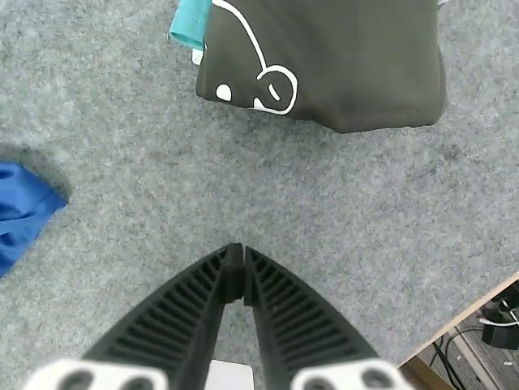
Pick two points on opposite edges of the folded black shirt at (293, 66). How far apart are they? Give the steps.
Physical span ~ 14.3 cm
Edge pixels: (199, 66), (443, 66)
Span in pixels = 443 - 199 = 244 px
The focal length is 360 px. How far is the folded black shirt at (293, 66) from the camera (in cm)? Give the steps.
Distance from the camera = focal length * physical span / span in pixels = 360 * 14.3 / 244 = 21.1 cm
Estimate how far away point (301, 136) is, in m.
0.27
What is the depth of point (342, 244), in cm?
26.8
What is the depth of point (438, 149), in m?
0.27
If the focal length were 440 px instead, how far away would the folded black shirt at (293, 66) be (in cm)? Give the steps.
Distance from the camera = focal length * physical span / span in pixels = 440 * 14.3 / 244 = 25.8 cm
